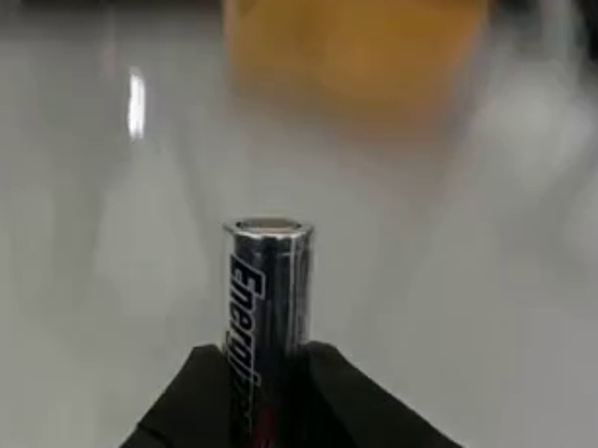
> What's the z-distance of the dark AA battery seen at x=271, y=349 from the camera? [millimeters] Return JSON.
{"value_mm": 90}
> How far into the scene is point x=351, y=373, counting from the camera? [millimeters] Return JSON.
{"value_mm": 94}
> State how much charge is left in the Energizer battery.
I can't tell how much charge is left in the battery from the photo.
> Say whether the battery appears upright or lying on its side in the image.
The battery appears upright in the image.
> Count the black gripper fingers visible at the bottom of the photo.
There are two black gripper fingers.
